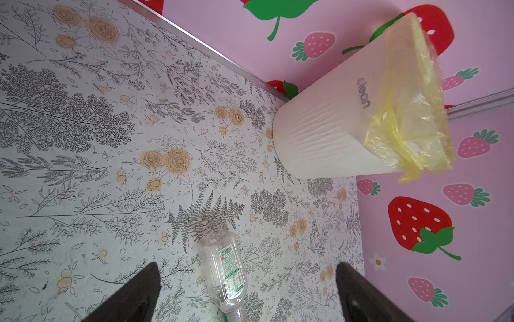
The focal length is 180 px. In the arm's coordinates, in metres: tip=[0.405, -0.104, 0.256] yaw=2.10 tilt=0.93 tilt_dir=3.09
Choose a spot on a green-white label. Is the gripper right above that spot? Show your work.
Green-white label: at (233, 276)
Where the gripper would land: (155, 239)
Error right in the picture ≈ 0.111 m
Error up in the picture ≈ -0.056 m
Picture right, in the arm's axes = (cos(yaw), sin(yaw)) = (cos(2.10), sin(2.10)) = (-0.505, 0.863)
Picture up, in the arm's axes = (-sin(yaw), cos(yaw)) = (-0.863, -0.505)
Move = error right × picture right + error up × picture up = 0.111 × (-0.505, 0.863) + (-0.056) × (-0.863, -0.505) = (-0.008, 0.124) m
Goal = tip + move = (0.405, -0.104) + (-0.008, 0.124) = (0.397, 0.020) m
Distance to move = √((-0.008)² + 0.124²) = 0.124 m
Lined up (within 0.02 m)? 0.124 ≥ 0.02, so no
